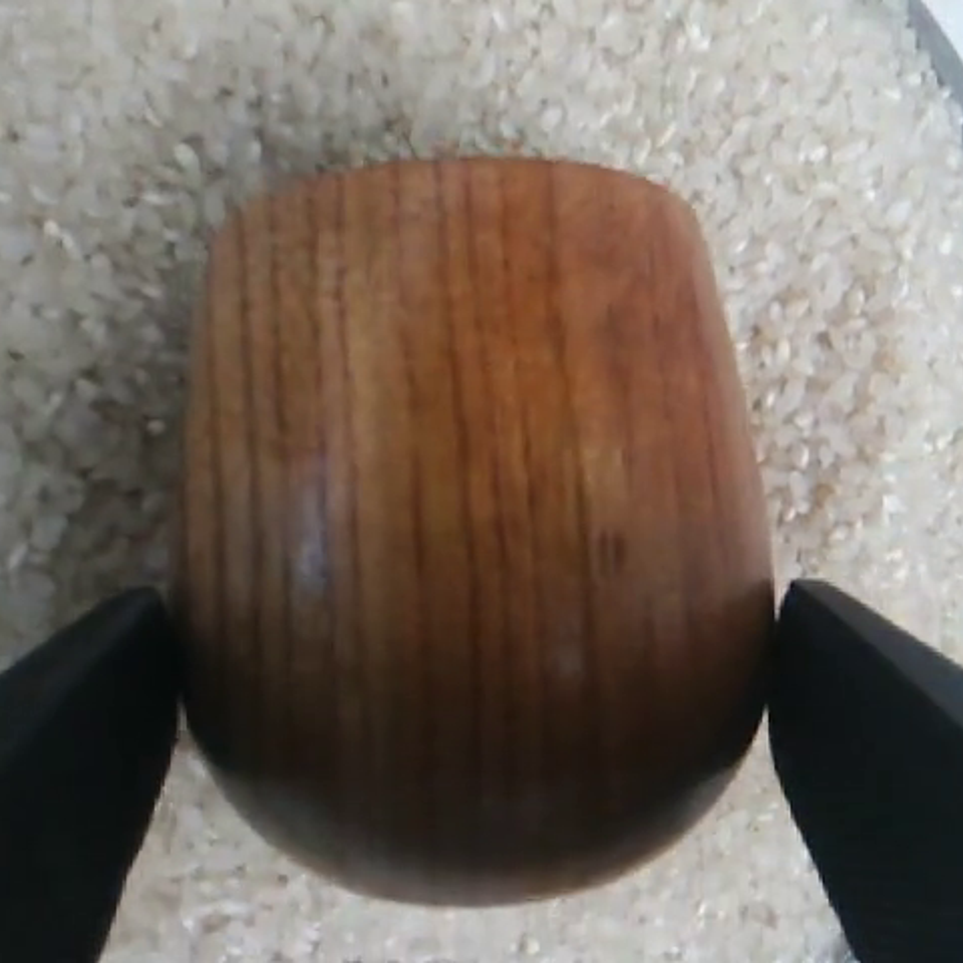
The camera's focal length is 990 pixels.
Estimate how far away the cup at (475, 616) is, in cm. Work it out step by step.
Physical size ≈ 7.4 cm
Endpoints: (475, 157), (475, 903)
Size in the image = 903 − 157 = 746 px
Depth = focal length × physical size / size in the image = 990 × 7.4 / 746 = 9.8 cm
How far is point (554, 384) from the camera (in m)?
0.094
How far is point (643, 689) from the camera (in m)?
0.091
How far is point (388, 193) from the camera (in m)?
0.100
